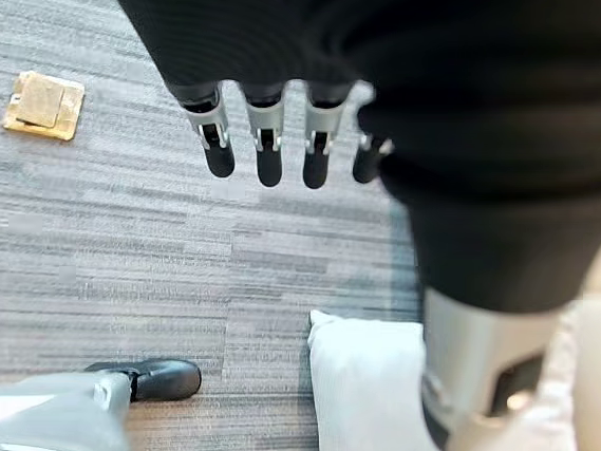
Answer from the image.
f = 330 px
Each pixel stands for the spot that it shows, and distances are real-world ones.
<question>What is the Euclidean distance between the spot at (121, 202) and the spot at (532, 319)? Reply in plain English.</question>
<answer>My estimate is 641 millimetres.</answer>
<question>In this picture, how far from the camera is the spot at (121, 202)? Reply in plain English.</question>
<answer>Somewhere near 593 millimetres.</answer>
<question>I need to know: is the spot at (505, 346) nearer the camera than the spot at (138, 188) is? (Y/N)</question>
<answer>Y</answer>
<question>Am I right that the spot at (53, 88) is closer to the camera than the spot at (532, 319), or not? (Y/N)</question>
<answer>N</answer>
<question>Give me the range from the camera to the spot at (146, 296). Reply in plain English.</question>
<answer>I'd estimate 575 millimetres.</answer>
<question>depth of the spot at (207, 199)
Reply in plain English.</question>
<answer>Roughly 626 millimetres from the viewpoint.</answer>
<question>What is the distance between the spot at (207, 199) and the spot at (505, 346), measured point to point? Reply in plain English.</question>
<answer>606 millimetres</answer>
